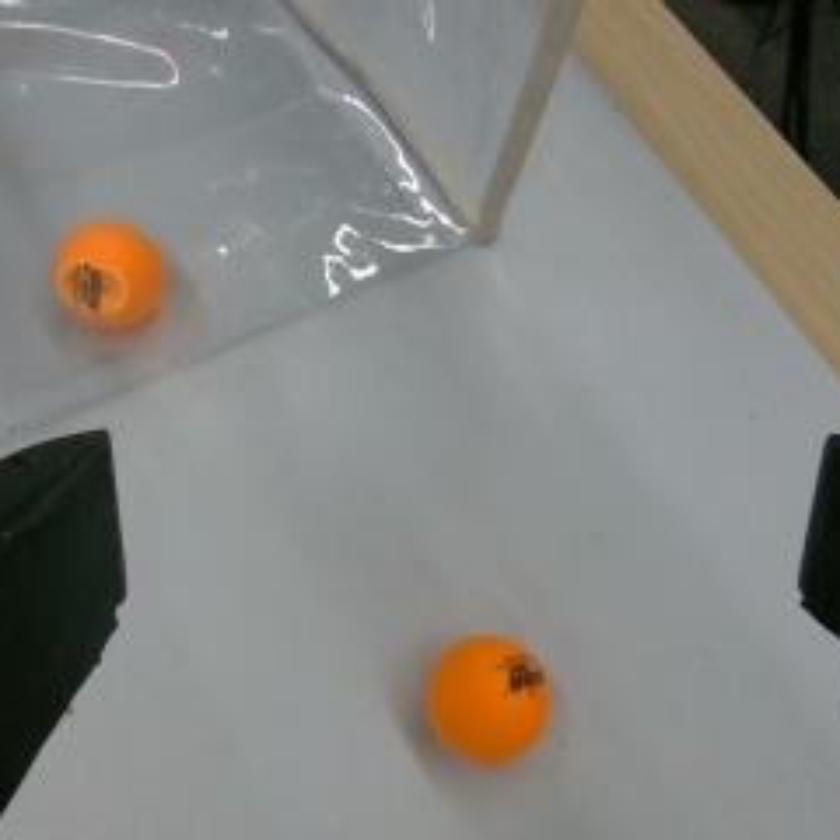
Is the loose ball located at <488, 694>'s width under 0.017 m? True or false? False
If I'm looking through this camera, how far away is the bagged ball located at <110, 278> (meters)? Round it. 0.27 m
